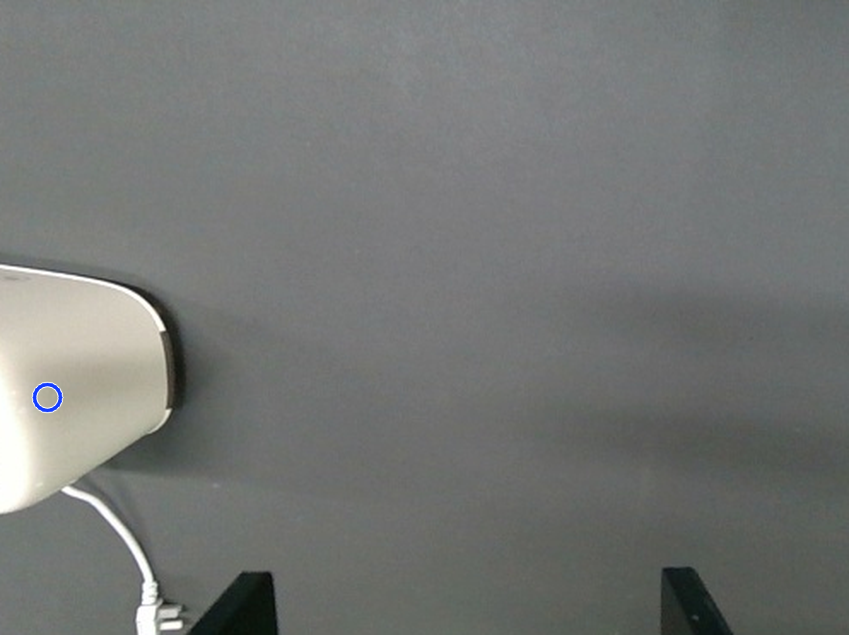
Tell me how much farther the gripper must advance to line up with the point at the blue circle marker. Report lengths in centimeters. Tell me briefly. Approx. 26.1 centimetres.
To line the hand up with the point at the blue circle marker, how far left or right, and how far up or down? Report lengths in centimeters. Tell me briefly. You'd go 29.0 centimetres left and 1.7 centimetres up.
